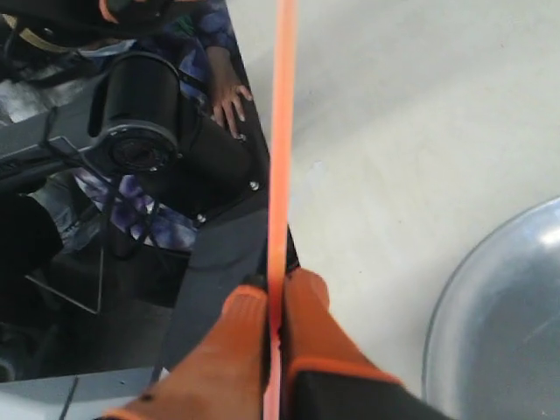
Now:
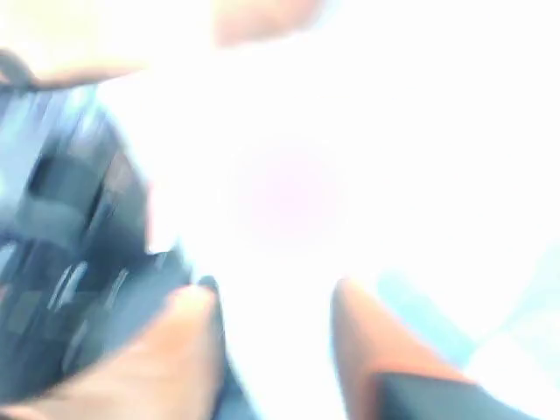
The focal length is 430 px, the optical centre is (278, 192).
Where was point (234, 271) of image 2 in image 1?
[329, 219]
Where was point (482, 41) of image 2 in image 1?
out of view
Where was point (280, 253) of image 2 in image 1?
[388, 208]
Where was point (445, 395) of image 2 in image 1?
on the gripper
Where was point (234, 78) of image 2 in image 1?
out of view
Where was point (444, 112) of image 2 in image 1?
out of view
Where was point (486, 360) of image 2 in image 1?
out of view
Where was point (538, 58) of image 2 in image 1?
out of view
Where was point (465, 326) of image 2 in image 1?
out of view
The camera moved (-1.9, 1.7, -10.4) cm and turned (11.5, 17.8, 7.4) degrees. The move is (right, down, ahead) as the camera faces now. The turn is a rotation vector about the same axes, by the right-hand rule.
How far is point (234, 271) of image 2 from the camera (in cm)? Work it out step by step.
Same point in image 1: (329, 219)
Lens distortion: small
With the camera's turn undone = (329, 219) rotated by (-11.5, -17.8, -7.4) degrees = (203, 311)
Shift in y = 311 − 271 = 40 px
Pixels from centre = 311 − 192 = 119 px
Depth = (focal length × move down − pixels from centre × move ahead) ÷ shift = (430 × 1.7 − 119 × (-10.4)) ÷ 40 = (731 − (-1237.6)) ÷ 40 = 1968.6 ÷ 40 = 49.2 cm
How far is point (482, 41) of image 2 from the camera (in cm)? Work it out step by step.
Same point in image 1: out of view, so can't triangulate
Depth by eye ≈ 52.9 cm
